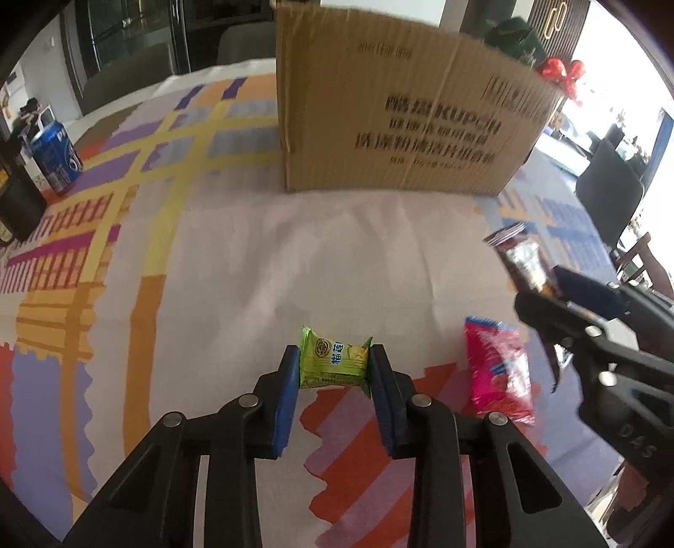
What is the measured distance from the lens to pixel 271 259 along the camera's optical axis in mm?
173

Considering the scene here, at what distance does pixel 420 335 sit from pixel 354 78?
165mm

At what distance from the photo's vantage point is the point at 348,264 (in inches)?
6.94

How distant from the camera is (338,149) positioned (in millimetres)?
165

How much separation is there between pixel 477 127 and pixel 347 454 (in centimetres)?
24.1

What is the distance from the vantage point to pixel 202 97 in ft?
1.005

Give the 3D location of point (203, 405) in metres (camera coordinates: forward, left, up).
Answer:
(0.125, 0.076, -0.069)

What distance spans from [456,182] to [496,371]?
6.74 inches

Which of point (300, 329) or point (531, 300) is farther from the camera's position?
point (300, 329)

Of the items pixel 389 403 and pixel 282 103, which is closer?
pixel 389 403

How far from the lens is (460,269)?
18.5 centimetres

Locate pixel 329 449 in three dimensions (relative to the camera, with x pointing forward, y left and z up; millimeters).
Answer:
(123, 3, -90)

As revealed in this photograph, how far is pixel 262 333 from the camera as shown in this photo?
5.88 inches

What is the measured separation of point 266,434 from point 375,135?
182 mm

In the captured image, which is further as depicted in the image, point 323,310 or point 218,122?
point 218,122

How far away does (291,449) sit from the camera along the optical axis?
121 millimetres

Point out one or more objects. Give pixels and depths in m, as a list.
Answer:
- small green candy (333, 361): 0.117 m

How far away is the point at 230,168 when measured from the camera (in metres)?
0.214
